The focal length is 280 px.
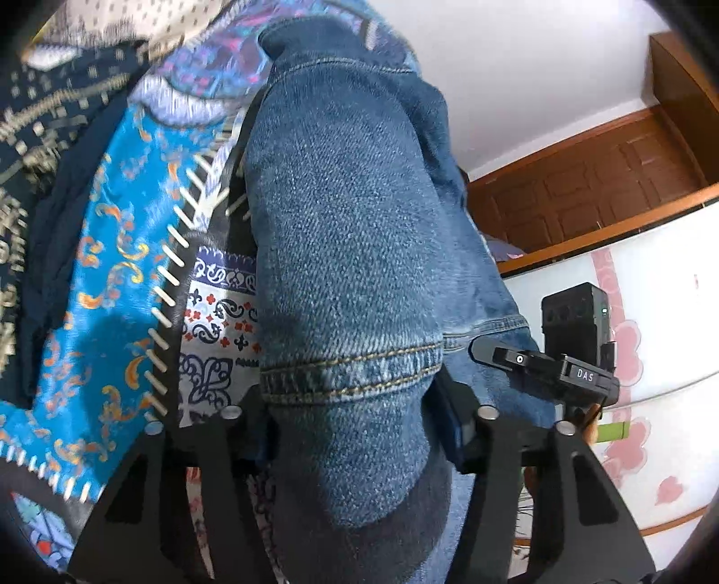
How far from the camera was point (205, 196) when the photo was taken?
115mm

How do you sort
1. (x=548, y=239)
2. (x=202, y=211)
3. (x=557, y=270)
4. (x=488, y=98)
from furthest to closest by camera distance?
1. (x=548, y=239)
2. (x=488, y=98)
3. (x=557, y=270)
4. (x=202, y=211)

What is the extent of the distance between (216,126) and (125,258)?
10.9 centimetres

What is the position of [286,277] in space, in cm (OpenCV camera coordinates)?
(-2.2, -0.4, 8.1)

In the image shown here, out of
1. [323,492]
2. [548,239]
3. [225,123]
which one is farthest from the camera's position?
[548,239]

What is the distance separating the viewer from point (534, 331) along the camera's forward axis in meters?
1.048

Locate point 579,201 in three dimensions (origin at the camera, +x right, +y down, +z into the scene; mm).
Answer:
(1463, -590, 1348)

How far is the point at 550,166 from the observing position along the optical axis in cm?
150.5

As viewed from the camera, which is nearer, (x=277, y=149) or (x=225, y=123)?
(x=277, y=149)

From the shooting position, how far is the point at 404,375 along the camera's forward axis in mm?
76

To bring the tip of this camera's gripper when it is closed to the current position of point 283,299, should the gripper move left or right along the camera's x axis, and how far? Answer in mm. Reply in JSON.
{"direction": "left", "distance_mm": 23}

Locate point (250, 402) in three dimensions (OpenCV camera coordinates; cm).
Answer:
(-3.8, 3.9, 8.5)

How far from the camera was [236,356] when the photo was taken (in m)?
0.119

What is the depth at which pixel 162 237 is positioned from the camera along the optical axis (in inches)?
4.15

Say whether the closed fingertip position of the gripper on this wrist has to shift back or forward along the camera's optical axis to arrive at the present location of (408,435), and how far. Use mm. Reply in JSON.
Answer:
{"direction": "back", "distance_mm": 56}

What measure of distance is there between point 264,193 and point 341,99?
0.051 m

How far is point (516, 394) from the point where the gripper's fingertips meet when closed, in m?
0.123

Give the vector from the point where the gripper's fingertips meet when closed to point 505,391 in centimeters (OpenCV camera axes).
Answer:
(10.2, 3.7, 3.4)

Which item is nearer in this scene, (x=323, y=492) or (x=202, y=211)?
(x=323, y=492)

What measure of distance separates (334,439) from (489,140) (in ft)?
7.104

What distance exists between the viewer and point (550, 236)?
4.940 ft

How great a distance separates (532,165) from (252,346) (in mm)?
2215

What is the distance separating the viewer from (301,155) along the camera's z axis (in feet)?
0.291

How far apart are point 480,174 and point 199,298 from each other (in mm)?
2322

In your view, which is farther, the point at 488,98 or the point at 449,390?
the point at 488,98

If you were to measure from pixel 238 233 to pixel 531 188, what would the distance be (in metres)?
2.101

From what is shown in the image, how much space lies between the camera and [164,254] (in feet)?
0.345
